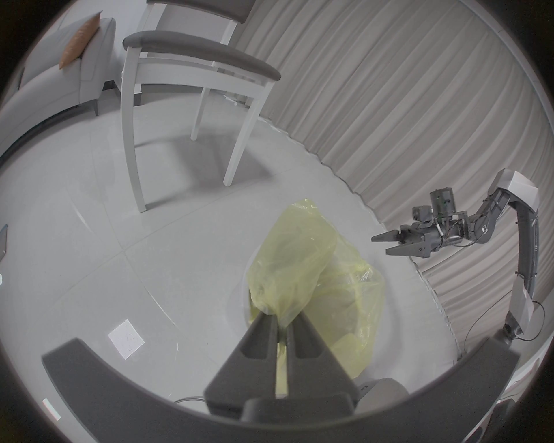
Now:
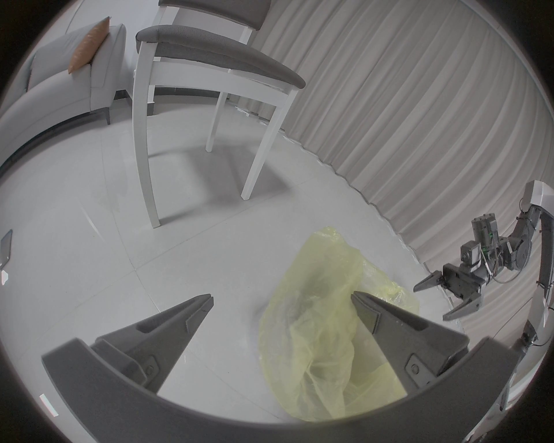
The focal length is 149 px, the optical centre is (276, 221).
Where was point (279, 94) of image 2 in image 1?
[256, 87]
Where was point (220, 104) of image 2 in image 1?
[204, 95]
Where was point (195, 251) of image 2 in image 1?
[178, 233]
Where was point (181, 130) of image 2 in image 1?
[167, 120]
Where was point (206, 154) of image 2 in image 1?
[191, 143]
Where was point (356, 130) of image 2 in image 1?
[342, 120]
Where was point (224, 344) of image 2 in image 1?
[204, 317]
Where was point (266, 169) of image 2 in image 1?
[249, 157]
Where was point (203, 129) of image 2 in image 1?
[190, 118]
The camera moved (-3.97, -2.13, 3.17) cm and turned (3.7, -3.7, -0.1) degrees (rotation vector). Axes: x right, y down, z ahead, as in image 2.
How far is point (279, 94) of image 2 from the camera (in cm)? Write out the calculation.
In image 1: (256, 87)
Lens distortion: too large to triangulate
Depth ~ 29.5 cm
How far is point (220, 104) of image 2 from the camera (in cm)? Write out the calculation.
In image 1: (204, 95)
Lens distortion: too large to triangulate
Depth ~ 52.3 cm
